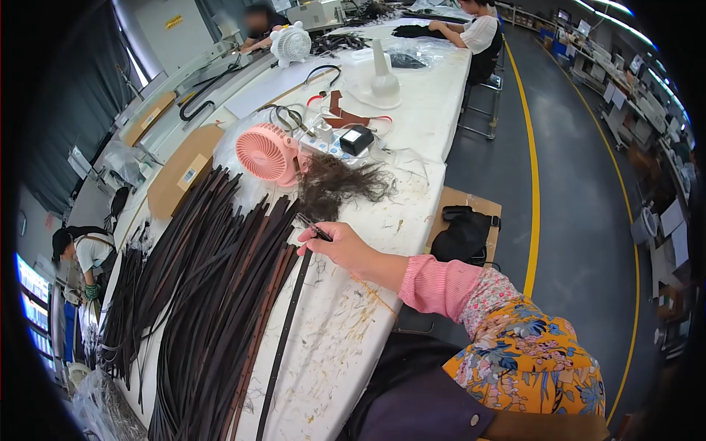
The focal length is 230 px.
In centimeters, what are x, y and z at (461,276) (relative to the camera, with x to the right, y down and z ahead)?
(15.4, 7.5, 32.6)

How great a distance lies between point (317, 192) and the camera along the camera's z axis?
1.704ft

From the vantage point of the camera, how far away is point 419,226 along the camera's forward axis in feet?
1.482

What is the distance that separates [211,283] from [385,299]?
402 mm

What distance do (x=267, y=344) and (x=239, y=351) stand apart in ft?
0.239

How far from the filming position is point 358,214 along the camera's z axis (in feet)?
1.594

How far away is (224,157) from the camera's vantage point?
1.986ft

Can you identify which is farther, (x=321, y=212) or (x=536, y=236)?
(x=536, y=236)

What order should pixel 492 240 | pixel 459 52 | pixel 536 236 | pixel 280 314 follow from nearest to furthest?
pixel 280 314 < pixel 492 240 < pixel 459 52 < pixel 536 236

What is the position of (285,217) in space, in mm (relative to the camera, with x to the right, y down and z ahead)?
(-182, -26, 501)

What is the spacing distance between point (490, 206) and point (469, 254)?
27.3 centimetres

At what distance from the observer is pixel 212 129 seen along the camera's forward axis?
2.288 feet

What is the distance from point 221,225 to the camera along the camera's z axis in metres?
0.503

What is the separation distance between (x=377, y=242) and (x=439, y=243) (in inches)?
11.52

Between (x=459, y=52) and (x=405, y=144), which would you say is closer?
(x=405, y=144)

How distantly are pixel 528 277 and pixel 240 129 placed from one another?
5.078 feet

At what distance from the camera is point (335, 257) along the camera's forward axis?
34.1 cm

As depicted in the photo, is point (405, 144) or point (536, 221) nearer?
point (405, 144)

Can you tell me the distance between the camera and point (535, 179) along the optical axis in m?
1.352

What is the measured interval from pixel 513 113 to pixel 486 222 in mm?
1968

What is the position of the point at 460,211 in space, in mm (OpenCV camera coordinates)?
(343, -63, 744)

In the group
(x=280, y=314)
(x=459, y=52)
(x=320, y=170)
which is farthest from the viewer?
(x=459, y=52)

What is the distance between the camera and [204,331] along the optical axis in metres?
0.390
